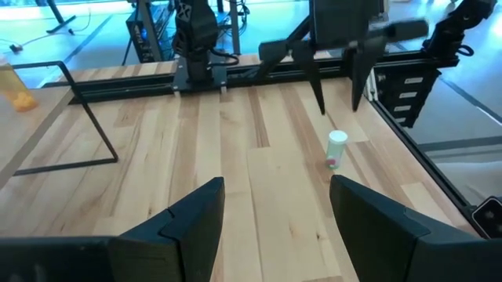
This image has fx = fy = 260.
Question: From the camera's view, which way should the orange bottle @ (14, 90) not be slid if it is meant to get closer to the white cap @ (339, 137) sideways: right or left?
Answer: Left

Question: With a barrier placed midway between the white cap @ (339, 137) and the orange bottle @ (14, 90), which side of it in the image, left or right, would the arm reach to grab the white cap @ (339, 137)?
Answer: Right

